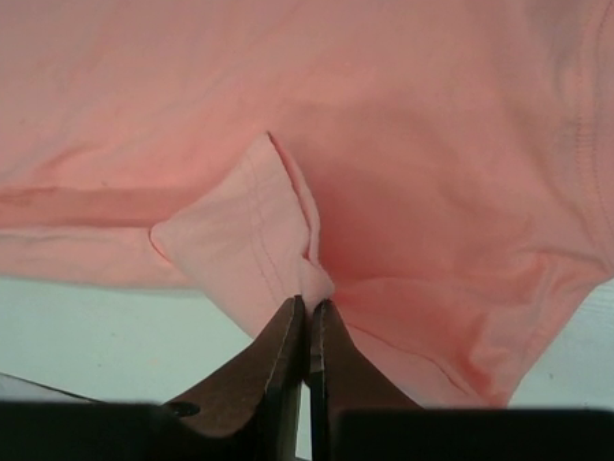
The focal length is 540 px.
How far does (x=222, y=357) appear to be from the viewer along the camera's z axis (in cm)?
40.0

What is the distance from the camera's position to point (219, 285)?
0.278 m

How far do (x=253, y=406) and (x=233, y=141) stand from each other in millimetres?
286

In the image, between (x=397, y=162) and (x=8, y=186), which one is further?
(x=8, y=186)

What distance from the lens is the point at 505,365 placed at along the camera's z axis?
0.312m

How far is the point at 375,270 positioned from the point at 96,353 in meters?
0.262

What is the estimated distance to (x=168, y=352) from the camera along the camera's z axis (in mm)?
420

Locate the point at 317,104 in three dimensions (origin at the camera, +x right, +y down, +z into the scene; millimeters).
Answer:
(7, -74, 320)

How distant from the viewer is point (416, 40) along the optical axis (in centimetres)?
28.9

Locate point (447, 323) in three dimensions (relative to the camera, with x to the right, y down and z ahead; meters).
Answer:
(0.086, 0.057, 0.320)

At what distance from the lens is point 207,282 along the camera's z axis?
28.5 centimetres

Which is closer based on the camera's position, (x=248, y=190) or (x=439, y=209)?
(x=248, y=190)

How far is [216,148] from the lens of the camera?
1.157ft

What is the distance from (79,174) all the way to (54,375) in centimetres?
19.8

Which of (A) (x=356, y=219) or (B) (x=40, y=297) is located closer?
(A) (x=356, y=219)

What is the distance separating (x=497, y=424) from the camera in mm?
34

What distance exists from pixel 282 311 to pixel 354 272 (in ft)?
0.698
